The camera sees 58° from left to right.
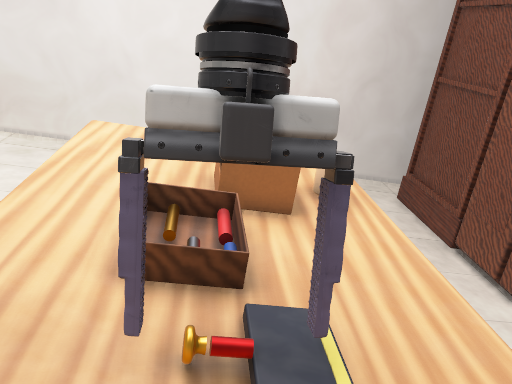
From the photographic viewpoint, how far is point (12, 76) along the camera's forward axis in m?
3.169

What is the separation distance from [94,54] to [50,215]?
289.6 centimetres

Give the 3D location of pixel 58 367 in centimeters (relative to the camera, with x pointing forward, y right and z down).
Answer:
(35.0, -15.0, 13.3)

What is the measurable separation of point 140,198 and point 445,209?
8.846ft

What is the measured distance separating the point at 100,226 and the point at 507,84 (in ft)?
7.789

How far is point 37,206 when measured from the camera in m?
0.603

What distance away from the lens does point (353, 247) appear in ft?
2.132

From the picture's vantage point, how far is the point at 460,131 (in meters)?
2.721

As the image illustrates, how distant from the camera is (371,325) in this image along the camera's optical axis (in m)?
0.474

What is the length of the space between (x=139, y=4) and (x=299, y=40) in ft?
3.687

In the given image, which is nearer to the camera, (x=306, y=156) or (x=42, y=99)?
(x=306, y=156)

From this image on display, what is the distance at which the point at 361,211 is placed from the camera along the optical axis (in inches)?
31.41

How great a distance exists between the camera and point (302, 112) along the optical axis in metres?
0.306

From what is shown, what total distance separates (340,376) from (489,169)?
7.591 feet

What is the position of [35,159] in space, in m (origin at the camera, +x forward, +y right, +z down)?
(2.859, -1.370, -0.202)

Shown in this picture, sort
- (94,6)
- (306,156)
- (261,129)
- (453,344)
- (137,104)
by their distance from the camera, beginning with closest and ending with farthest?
(261,129)
(306,156)
(453,344)
(94,6)
(137,104)

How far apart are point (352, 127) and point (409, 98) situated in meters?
0.481

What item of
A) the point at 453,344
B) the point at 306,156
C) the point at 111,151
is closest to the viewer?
the point at 306,156

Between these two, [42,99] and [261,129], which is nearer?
[261,129]

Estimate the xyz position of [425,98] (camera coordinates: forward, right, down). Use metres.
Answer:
(3.527, 1.299, -0.717)

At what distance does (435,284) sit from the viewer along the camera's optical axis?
1.919ft

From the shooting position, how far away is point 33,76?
3.183 m
